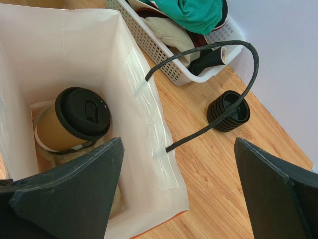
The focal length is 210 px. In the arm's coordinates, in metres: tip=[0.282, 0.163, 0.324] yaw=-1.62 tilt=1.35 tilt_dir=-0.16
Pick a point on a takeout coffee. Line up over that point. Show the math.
Takeout coffee: at (75, 122)
Spot straight below the gripper: (105, 191)
Offset right in the picture ≈ -0.073 m
Offset up in the picture ≈ 0.077 m
Picture right, in the arm's axes = (cos(yaw), sin(yaw)) = (cos(-1.62), sin(-1.62)) = (-0.049, -0.999)
Picture up, in the arm's axes = (-sin(yaw), cos(yaw)) = (0.999, -0.049)
Move = offset right × picture right + offset up × picture up = -0.073 × (-0.049, -0.999) + 0.077 × (0.999, -0.049) = (0.081, 0.069) m
Goal = tip + move = (0.282, 0.163) + (0.081, 0.069) = (0.363, 0.232) m
Length of the move = √(0.081² + 0.069²) = 0.106 m
Lined up before the move (within 0.02 m)? 0.106 ≥ 0.02, so no
